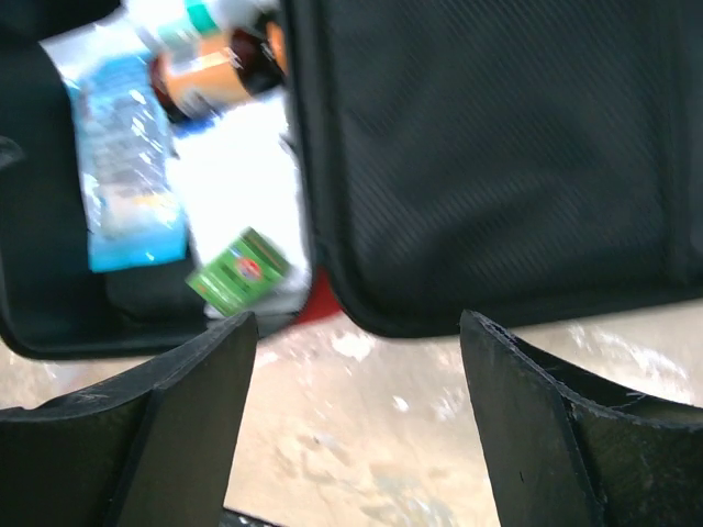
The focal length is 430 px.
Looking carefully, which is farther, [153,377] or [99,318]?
[99,318]

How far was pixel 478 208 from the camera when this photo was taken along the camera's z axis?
0.620 feet

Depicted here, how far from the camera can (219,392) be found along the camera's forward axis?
0.11 m

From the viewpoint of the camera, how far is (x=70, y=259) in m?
0.31

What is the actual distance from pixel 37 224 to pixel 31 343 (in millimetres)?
85

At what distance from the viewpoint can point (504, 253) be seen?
192 mm

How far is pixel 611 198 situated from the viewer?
0.637 ft

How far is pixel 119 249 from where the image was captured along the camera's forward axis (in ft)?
1.04

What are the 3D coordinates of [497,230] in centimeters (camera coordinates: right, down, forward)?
(6.0, -1.8, 19.1)

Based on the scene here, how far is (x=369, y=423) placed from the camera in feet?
0.94

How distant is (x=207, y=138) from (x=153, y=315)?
14.3cm

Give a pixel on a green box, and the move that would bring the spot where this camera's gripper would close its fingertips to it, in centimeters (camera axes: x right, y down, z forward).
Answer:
(240,271), offset (-7.0, -1.7, 10.6)

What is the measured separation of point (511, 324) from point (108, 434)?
167mm

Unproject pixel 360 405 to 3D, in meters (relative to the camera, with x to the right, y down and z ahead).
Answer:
(0.000, 0.090, 0.287)

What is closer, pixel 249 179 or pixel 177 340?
pixel 177 340

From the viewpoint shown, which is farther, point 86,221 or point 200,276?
point 86,221

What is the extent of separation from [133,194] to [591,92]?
0.959 feet

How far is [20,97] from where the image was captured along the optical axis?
29.1 cm
